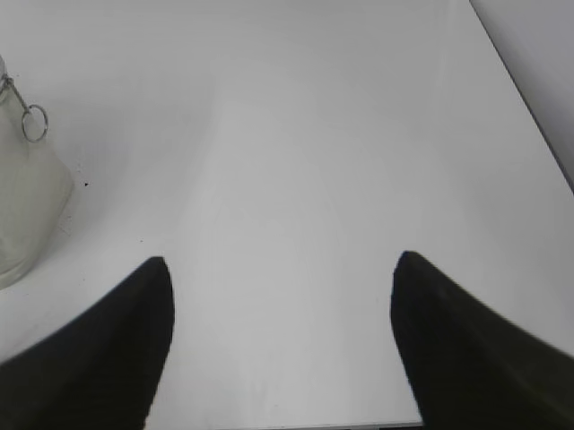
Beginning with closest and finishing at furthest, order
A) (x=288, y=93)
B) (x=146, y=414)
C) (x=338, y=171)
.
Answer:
(x=146, y=414) < (x=338, y=171) < (x=288, y=93)

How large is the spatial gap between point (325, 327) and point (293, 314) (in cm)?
2.5

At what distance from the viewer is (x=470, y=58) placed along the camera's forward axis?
52.0 cm

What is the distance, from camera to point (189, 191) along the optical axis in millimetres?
409

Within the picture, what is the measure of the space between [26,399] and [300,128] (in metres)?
0.409

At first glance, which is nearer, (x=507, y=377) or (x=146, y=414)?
(x=507, y=377)

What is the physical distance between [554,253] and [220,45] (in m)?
0.419

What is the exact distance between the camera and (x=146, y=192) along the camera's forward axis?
0.408m

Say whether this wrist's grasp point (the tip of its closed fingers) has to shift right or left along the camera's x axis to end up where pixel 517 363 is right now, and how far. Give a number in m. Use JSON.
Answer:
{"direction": "right", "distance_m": 0.037}

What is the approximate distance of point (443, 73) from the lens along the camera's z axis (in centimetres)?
50.5

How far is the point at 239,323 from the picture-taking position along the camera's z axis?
13.12 inches

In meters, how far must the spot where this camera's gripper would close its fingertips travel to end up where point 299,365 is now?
0.215

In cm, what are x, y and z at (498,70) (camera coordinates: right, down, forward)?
(23.9, -14.7, 50.6)

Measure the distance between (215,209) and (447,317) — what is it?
0.324 metres

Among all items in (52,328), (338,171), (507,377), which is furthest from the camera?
(338,171)

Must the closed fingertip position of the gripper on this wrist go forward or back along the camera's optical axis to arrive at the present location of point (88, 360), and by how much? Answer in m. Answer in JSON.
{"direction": "back", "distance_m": 0.048}

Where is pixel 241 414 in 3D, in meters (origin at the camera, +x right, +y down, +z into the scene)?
(-0.032, 0.145, 0.297)

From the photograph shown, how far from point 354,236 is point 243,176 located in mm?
120

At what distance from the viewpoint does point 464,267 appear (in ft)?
1.182

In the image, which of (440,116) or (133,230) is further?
(440,116)

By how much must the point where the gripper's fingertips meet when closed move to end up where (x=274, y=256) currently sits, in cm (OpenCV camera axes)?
(-1.1, 2.3, 24.6)

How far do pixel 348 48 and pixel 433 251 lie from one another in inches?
11.15

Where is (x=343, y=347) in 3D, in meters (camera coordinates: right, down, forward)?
(0.040, 0.109, 0.323)

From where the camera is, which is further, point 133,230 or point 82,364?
point 133,230

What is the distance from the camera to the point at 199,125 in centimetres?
45.9

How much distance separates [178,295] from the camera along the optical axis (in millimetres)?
348

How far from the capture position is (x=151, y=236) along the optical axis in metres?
0.380
